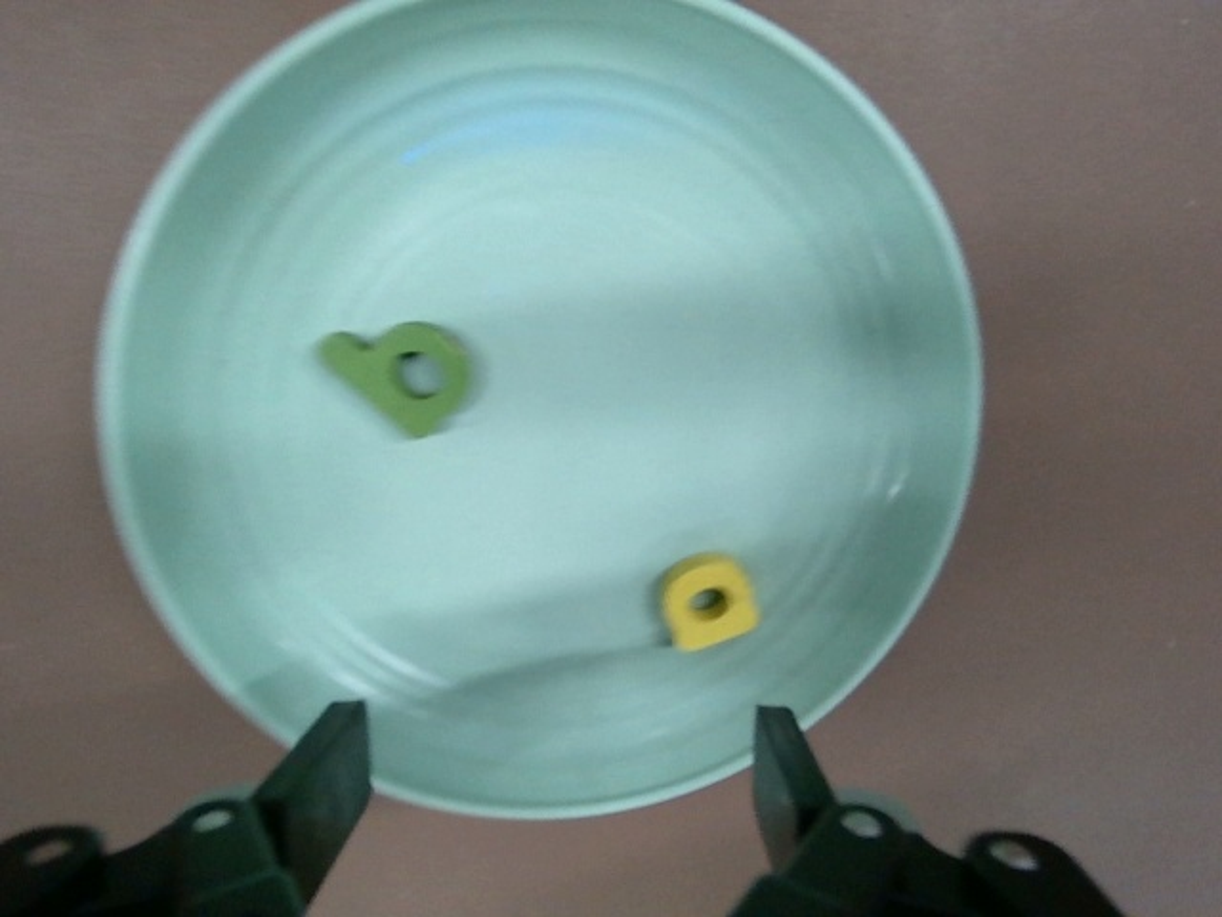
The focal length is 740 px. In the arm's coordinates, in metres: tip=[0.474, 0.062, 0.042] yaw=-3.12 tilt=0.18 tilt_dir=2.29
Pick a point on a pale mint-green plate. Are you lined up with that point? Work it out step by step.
Pale mint-green plate: pixel (690, 262)
Spot straight below the gripper: (556, 638)
Offset right in the image ≈ 0.036 m
Offset up in the image ≈ 0.100 m
Image right, in the arm's axes = (cos(yaw), sin(yaw)) = (cos(-3.12), sin(-3.12)) = (-1.000, -0.022)
Image up, in the arm's axes = (-sin(yaw), cos(yaw)) = (0.022, -1.000)
Move = offset right * image right + offset up * image up = 0.036 * (-1.000, -0.022) + 0.100 * (0.022, -1.000) = (-0.034, -0.101) m
Target = tip + move = (0.474, 0.062) + (-0.034, -0.101) = (0.440, -0.039) m
Length of the move = sqrt((-0.034)^2 + (-0.101)^2) = 0.107 m
Lined up (within 0.02 m)? 0.107 >= 0.02, so no
